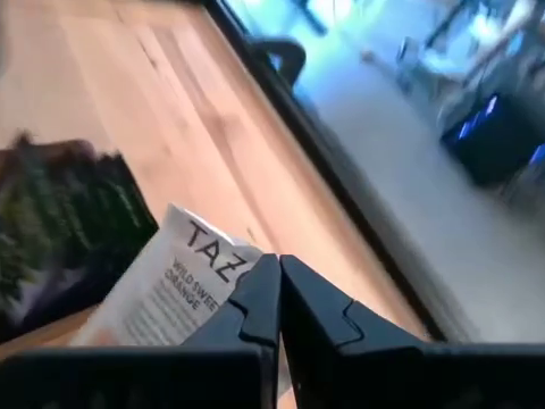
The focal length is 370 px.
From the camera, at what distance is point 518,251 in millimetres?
2413

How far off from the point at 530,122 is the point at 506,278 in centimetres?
99.3

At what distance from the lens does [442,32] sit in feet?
10.944

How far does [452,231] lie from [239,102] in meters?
2.126

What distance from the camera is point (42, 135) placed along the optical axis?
247mm

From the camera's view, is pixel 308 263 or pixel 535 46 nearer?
pixel 308 263

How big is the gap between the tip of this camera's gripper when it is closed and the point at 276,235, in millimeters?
189

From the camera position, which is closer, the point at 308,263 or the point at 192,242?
the point at 192,242

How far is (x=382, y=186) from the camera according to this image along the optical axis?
2.111 meters

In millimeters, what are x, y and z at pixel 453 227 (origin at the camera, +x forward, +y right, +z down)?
(2226, 1059, 137)

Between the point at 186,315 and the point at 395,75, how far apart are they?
134.85 inches

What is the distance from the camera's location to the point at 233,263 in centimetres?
12.2

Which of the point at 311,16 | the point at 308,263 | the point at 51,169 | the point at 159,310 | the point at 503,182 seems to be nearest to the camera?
the point at 159,310

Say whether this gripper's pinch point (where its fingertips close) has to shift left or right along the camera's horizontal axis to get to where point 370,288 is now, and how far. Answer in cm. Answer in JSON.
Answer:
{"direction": "right", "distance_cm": 7.8}

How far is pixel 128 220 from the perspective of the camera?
0.172 meters

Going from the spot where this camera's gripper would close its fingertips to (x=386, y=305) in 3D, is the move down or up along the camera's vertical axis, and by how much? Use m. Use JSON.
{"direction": "down", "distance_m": 0.065}

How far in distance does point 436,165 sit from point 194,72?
2493 mm

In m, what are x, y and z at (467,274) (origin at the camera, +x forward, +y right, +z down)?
(2.021, 1.034, 0.373)

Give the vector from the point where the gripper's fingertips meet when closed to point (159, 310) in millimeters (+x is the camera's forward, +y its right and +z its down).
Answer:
(13, -42, 17)

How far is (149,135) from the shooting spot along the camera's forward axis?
0.970 ft

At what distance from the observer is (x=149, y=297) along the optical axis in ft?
0.408

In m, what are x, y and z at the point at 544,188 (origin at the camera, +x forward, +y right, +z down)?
(2.807, 1.987, -0.120)

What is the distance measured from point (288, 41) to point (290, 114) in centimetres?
9.7

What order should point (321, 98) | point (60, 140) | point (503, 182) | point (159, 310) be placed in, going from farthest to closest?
point (503, 182) > point (321, 98) > point (60, 140) > point (159, 310)

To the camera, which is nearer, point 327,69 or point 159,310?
point 159,310

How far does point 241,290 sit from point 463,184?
285.4 cm

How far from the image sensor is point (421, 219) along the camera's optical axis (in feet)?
6.936
